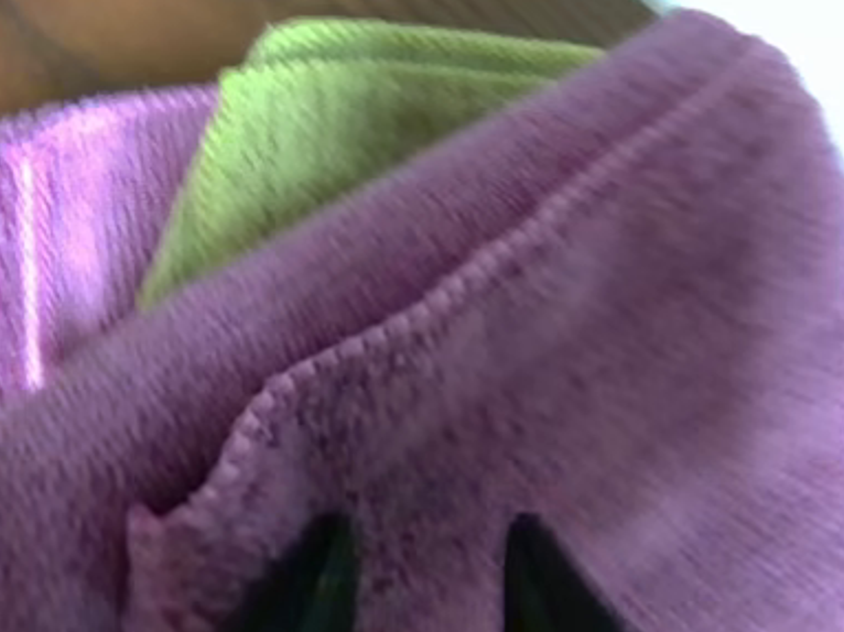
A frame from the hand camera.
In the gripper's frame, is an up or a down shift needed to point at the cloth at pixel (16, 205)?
Up.
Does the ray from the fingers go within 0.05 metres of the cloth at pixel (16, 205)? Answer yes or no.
No.
